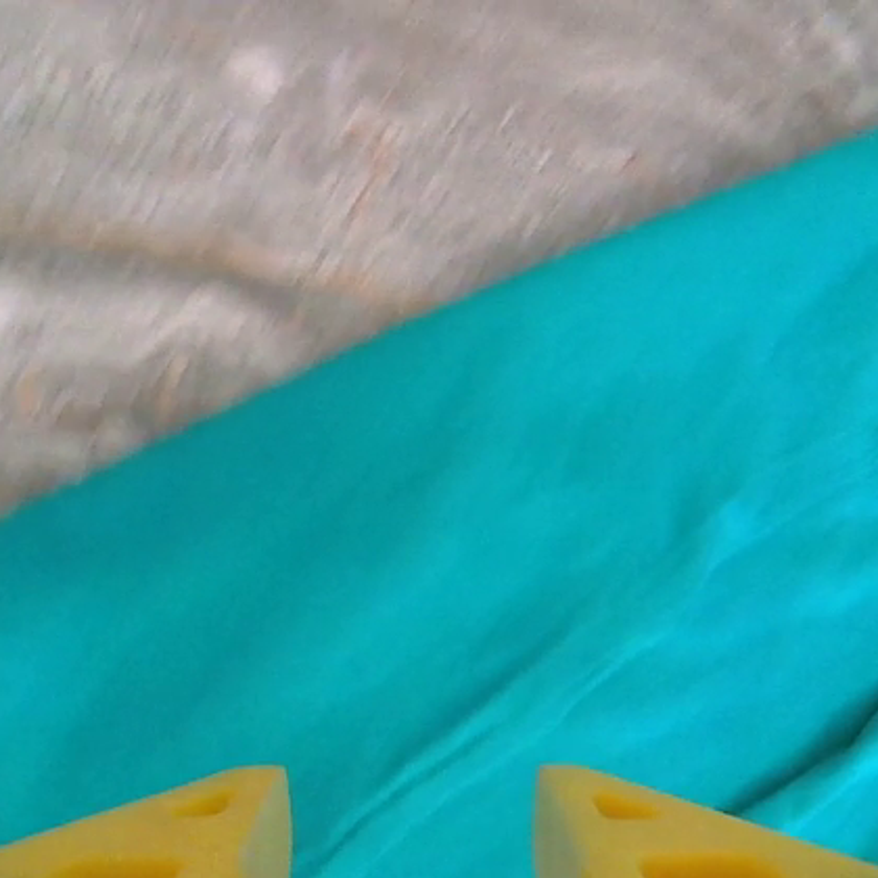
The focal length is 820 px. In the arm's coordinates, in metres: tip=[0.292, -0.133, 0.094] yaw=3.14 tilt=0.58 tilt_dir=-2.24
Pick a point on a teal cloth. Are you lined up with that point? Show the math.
Teal cloth: at (678, 513)
Where the gripper would land: (269, 678)
Error right in the image ~ 0.099 m
Error up in the image ~ 0.031 m
Image right, in the arm's axes = (cos(yaw), sin(yaw)) = (cos(3.14), sin(3.14)) = (-1.000, 0.002)
Image up, in the arm's axes = (-sin(yaw), cos(yaw)) = (-0.002, -1.000)
Move = error right * image right + error up * image up = 0.099 * (-1.000, 0.002) + 0.031 * (-0.002, -1.000) = (-0.099, -0.031) m
Target = tip + move = (0.292, -0.133) + (-0.099, -0.031) = (0.193, -0.164) m
Length of the move = sqrt((-0.099)**2 + (-0.031)**2) = 0.104 m
Lined up (within 0.02 m)? 0.104 >= 0.02, so no
